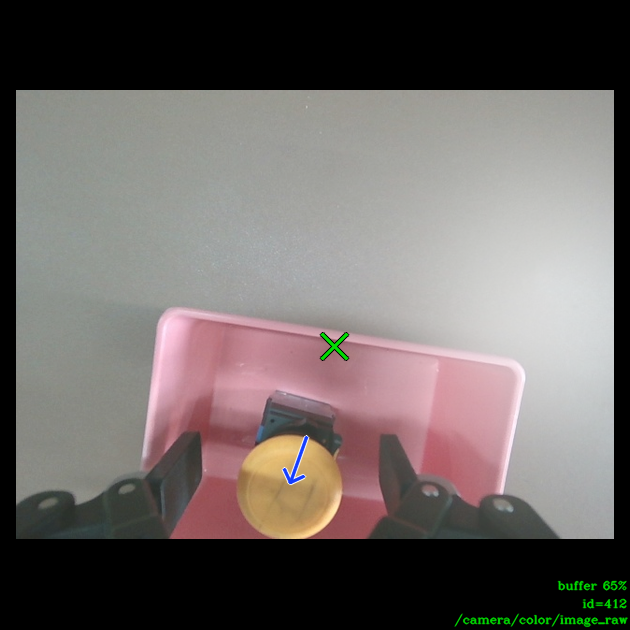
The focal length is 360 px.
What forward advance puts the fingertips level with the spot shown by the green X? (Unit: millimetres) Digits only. 48
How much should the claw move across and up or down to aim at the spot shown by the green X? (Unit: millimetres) right: 21, up: 37
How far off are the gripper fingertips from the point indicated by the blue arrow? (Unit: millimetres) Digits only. 35
